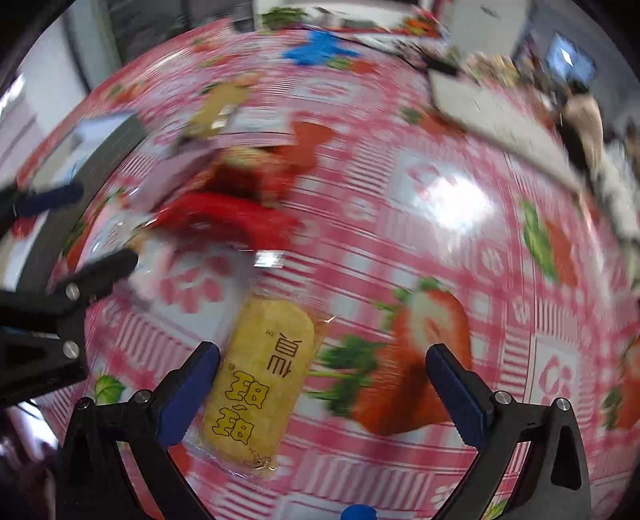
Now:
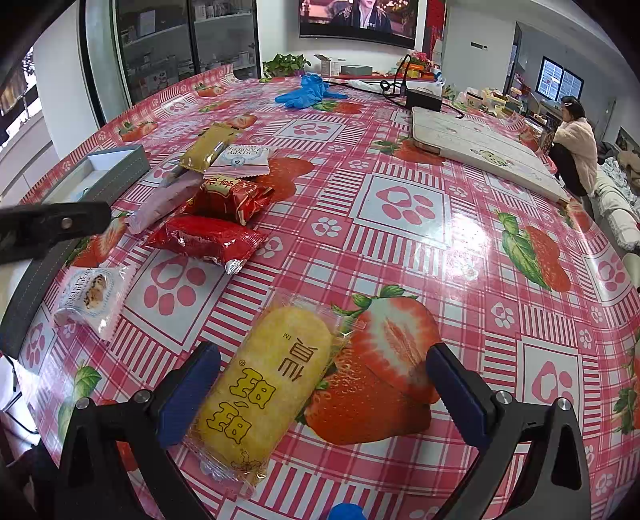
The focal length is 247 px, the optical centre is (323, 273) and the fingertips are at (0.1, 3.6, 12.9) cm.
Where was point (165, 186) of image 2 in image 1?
[169, 157]
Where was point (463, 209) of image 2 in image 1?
[488, 194]
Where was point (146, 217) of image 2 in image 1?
[150, 194]
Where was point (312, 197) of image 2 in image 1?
[340, 173]
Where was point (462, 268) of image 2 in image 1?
[488, 260]
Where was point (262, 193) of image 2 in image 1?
[285, 167]
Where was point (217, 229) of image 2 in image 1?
[236, 209]
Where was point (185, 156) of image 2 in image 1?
[187, 121]
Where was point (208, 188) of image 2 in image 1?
[223, 161]
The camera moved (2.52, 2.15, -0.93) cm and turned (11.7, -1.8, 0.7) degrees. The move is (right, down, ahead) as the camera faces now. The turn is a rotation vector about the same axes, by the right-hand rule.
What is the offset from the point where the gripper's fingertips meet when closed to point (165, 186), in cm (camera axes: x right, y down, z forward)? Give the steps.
In image 1: (169, 157)
Lens distortion: too large to triangulate
Depth ≈ 17.9 cm
Right of the camera ≈ -14.1 cm
Down from the camera ≈ -7.8 cm
From the fingertips = (right, down, depth) - fingertips = (-14.1, -7.8, 17.9) - (0.1, 3.6, 12.9) = (-14.2, -11.4, 5.0) cm
Between the fingers? no
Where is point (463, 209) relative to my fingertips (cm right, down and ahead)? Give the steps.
In image 1: (488, 194)
Lens distortion: too large to triangulate
Depth ≈ 18.0 cm
Right of the camera ≈ 11.8 cm
Down from the camera ≈ -5.4 cm
From the fingertips = (right, down, depth) - fingertips = (11.8, -5.4, 18.0) - (0.1, 3.6, 12.9) = (11.7, -9.0, 5.1) cm
Between the fingers? no
